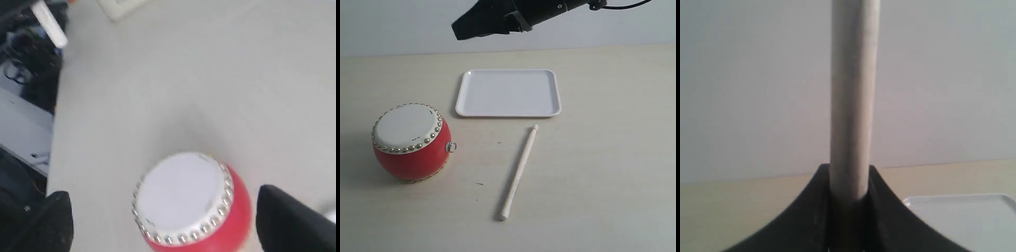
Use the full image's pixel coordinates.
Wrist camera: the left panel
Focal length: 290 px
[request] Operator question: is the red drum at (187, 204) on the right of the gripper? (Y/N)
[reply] Y
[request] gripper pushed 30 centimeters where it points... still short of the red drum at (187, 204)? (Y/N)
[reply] N
